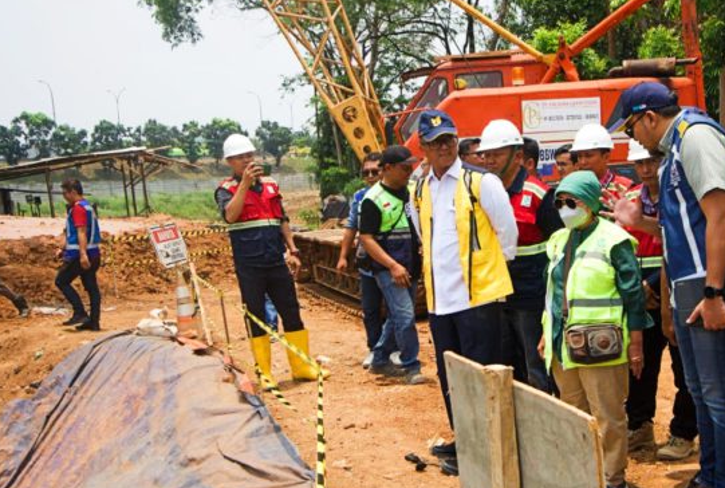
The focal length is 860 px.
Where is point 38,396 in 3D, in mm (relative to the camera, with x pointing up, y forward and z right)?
(-1284, 7508, -2735)

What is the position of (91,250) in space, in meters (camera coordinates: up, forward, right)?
(-0.07, 10.62, -3.25)

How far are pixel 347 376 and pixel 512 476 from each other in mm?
5510

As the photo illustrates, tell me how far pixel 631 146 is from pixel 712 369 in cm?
146

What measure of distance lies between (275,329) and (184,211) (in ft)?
107

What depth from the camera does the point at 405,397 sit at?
6482 millimetres

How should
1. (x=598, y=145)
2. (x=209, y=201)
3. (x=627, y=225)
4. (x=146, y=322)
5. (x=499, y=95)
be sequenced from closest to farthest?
(x=627, y=225) → (x=598, y=145) → (x=146, y=322) → (x=499, y=95) → (x=209, y=201)

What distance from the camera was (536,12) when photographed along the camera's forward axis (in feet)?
68.9

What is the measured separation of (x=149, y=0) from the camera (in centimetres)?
3381

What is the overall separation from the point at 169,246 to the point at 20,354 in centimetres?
311

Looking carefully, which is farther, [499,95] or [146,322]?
[499,95]

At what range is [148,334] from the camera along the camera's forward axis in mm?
7160

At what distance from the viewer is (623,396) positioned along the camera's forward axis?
3921 mm

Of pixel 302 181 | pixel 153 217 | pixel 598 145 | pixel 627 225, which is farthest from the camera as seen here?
pixel 302 181

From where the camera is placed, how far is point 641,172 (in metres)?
4.25

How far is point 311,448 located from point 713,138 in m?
3.18

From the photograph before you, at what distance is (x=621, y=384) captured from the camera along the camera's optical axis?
3913mm

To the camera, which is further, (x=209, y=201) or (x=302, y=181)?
(x=302, y=181)

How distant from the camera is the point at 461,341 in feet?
14.8

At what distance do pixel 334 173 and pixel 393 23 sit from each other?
5150 millimetres

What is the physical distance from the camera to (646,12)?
17.5 metres

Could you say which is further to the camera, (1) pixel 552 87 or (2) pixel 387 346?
(1) pixel 552 87

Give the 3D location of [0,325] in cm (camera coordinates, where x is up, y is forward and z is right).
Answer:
(-117, 1287, -523)
